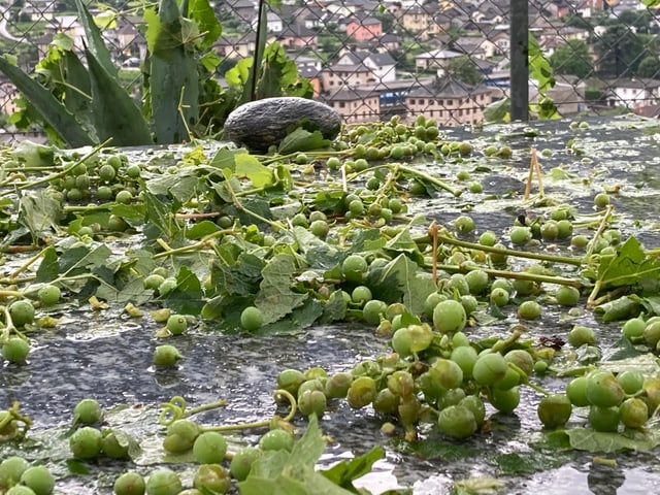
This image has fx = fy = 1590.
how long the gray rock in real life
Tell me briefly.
The estimated length of the gray rock is 0.18 metres.
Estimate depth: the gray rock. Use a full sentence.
In this image, the depth of the gray rock is roughly 2.47 metres.
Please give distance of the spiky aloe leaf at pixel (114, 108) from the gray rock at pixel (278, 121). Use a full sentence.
The spiky aloe leaf at pixel (114, 108) and the gray rock at pixel (278, 121) are 0.53 metres apart.
